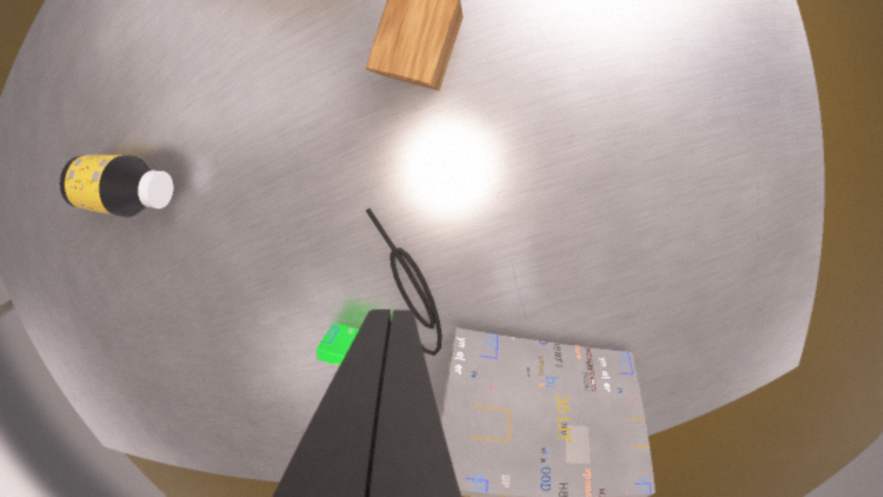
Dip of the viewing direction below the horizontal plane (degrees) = 68°
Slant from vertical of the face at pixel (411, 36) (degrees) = 90°
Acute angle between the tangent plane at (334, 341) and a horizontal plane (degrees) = 90°
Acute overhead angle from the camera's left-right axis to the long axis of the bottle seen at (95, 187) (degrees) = 7°
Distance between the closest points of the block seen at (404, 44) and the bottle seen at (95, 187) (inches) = 7.6 in
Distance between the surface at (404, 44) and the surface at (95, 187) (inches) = 11.1 in
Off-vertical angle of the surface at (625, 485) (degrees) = 18°
